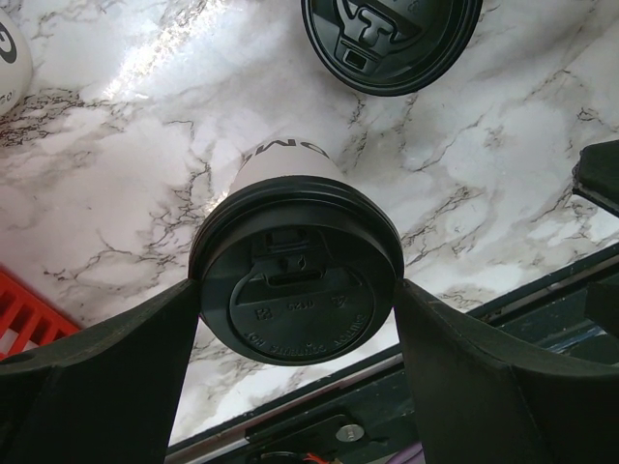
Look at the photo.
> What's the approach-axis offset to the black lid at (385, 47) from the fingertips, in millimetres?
131 mm
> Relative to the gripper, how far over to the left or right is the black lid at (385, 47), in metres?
right by 0.047 m
